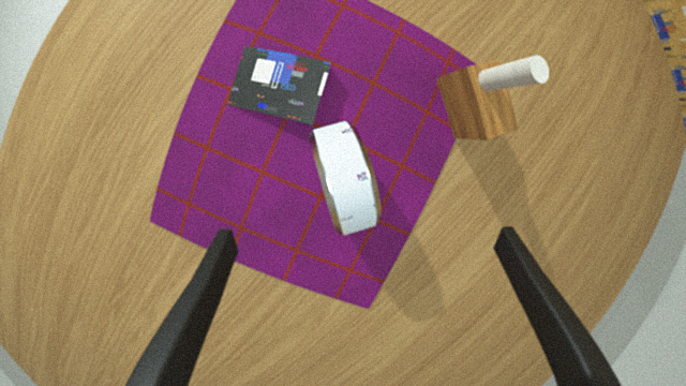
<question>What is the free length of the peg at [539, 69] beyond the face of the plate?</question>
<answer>6.3 centimetres.</answer>
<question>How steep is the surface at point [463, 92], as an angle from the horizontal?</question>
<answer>90 deg.</answer>
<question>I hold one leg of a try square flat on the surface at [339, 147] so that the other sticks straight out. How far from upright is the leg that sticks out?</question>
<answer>39 deg.</answer>
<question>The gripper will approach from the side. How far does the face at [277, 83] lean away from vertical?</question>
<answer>80 deg.</answer>
